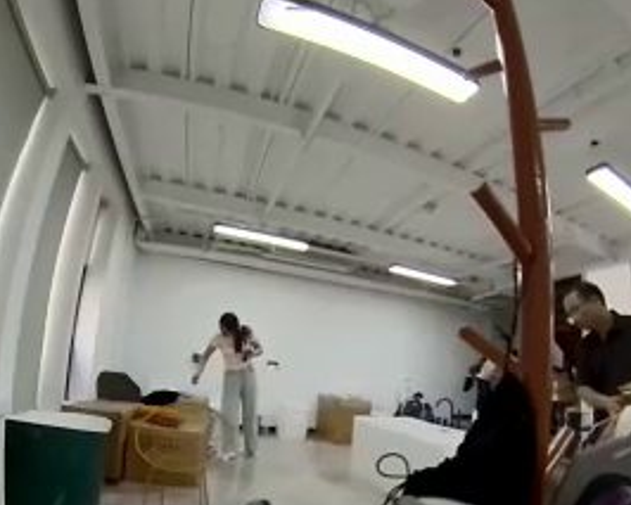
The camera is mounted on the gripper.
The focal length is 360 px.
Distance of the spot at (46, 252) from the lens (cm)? About 236 cm
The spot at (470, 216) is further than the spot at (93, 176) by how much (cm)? About 89 cm
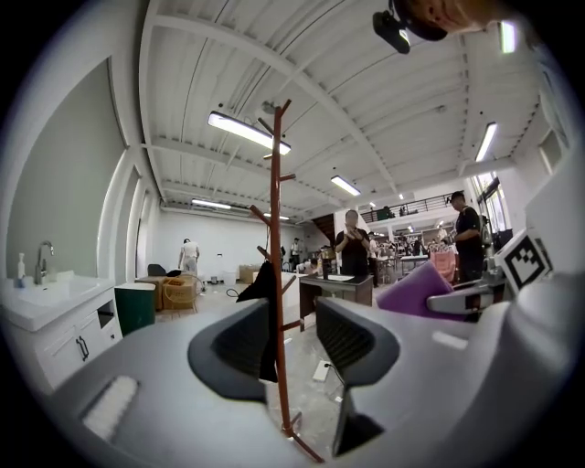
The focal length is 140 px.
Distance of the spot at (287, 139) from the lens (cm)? About 198 cm
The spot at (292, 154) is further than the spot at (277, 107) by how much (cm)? About 185 cm
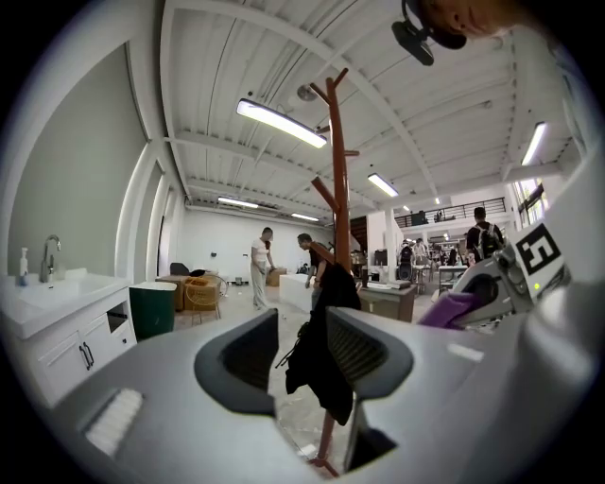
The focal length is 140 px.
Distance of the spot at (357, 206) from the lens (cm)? About 460 cm
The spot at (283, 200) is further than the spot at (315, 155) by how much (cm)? About 187 cm
